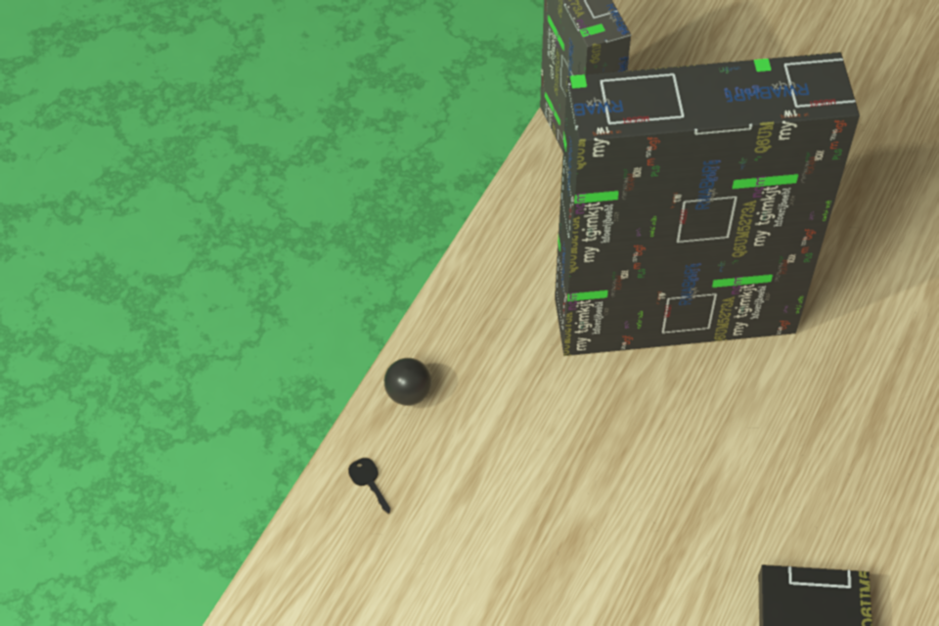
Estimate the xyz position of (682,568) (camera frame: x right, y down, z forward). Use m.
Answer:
(0.166, 0.199, 1.308)

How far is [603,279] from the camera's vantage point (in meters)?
1.316

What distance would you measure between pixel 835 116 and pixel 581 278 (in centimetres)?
24.4

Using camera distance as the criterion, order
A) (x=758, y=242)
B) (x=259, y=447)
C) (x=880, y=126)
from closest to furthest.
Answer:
(x=758, y=242) → (x=880, y=126) → (x=259, y=447)

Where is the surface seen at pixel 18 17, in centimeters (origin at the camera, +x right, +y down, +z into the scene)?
(-67.9, -44.5, 252.7)

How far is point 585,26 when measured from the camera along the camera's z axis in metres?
1.364

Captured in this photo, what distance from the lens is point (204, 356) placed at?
7.240 feet

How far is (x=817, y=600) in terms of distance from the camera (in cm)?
127.0

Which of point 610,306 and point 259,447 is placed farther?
point 259,447

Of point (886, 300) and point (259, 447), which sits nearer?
point (886, 300)

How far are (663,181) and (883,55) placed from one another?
1.540 ft

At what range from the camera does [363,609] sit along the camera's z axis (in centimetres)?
129.3

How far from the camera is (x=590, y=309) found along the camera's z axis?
1.352m

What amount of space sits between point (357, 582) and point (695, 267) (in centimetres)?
36.0

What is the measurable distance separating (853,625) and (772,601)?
62 millimetres

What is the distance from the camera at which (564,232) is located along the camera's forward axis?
1309mm

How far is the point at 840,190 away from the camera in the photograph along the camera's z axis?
1500 millimetres

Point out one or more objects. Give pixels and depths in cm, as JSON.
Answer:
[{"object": "box", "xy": [696, 200], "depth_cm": 123.9}, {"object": "key", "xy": [368, 478], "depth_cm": 134.9}]
